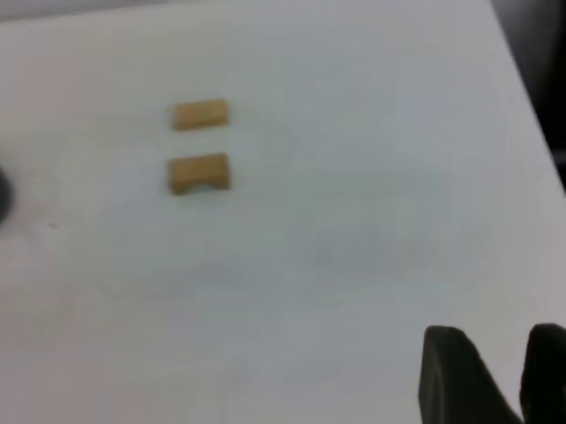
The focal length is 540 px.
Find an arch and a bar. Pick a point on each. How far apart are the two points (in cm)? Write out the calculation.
Arch: pixel (199, 173), depth ≈ 47.1 cm
Bar: pixel (199, 114), depth ≈ 52.2 cm
Difference across the image ≈ 6.2 cm
Depth difference = 52.2 - 47.1 = 5.1 cm
Total distance = sqrt(difference across the image^2 + depth difference^2) = sqrt(6.2^2 + 5.1^2) = 8.0 cm
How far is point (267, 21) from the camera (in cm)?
58.4
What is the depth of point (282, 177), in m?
0.484
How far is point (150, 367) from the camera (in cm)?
40.7
